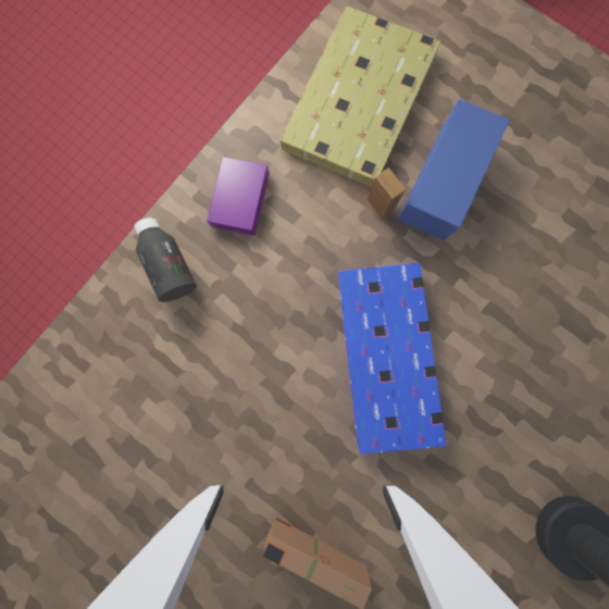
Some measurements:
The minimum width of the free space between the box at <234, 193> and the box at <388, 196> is 0.146 meters.
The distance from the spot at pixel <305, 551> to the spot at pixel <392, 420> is 0.185 meters.
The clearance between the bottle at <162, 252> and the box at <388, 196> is 0.265 meters.
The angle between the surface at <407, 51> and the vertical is 90°.
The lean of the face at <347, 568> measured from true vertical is 0°.
